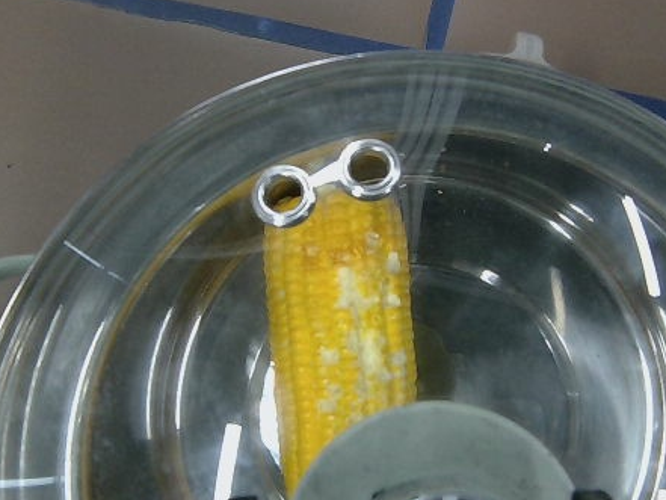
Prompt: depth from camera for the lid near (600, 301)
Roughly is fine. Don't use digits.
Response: Twenty-six centimetres.

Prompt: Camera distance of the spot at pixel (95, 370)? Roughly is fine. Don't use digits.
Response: Twenty-one centimetres.

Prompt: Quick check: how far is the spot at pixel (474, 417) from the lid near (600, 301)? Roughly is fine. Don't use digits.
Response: Twelve centimetres.

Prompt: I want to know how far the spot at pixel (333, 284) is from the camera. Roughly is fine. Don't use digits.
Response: Twenty-three centimetres.

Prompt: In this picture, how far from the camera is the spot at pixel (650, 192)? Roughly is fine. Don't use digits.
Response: Twenty centimetres.

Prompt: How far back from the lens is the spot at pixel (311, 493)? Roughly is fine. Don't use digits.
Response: Fifteen centimetres.

